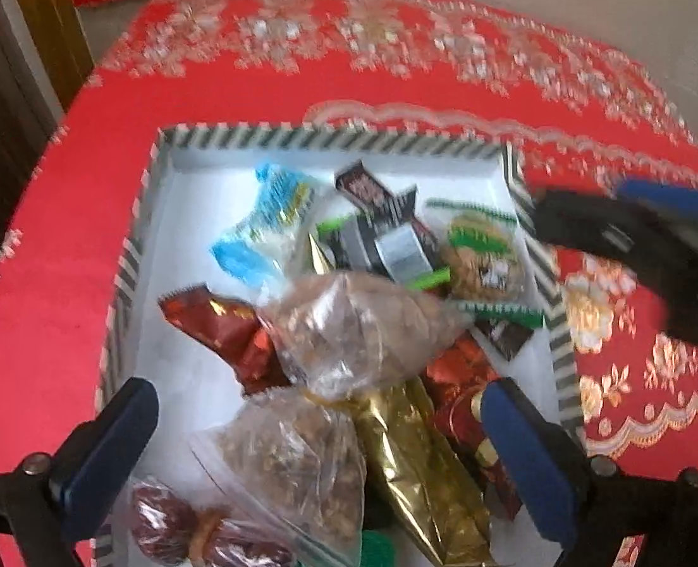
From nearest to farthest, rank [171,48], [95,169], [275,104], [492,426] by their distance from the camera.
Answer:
[492,426] < [95,169] < [275,104] < [171,48]

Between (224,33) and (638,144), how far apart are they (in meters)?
0.480

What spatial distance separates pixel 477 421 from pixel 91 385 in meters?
0.194

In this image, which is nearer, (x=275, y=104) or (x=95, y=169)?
(x=95, y=169)

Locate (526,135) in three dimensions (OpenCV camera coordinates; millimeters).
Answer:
(161, -129, 303)

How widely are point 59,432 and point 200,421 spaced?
8.4cm

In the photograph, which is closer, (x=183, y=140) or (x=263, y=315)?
(x=263, y=315)

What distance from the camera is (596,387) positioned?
0.209 m

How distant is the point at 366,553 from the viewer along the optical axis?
13.8cm

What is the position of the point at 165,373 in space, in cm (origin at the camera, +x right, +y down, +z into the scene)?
(-9.2, 4.7, 17.7)

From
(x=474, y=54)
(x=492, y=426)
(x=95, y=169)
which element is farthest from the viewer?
(x=474, y=54)

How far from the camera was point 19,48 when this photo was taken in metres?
0.317

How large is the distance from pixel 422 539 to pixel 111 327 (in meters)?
0.160

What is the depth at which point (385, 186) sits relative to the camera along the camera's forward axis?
0.234m

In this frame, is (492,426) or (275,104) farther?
(275,104)

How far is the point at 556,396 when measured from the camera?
0.181 meters

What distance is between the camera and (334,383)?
142 mm

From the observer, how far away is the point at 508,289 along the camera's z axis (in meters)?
0.193

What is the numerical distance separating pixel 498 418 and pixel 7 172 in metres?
0.623

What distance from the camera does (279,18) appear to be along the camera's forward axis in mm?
344

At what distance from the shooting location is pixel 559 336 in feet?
0.605

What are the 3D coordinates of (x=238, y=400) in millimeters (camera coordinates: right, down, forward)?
(-53, 57, 178)

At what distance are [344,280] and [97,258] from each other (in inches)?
6.36
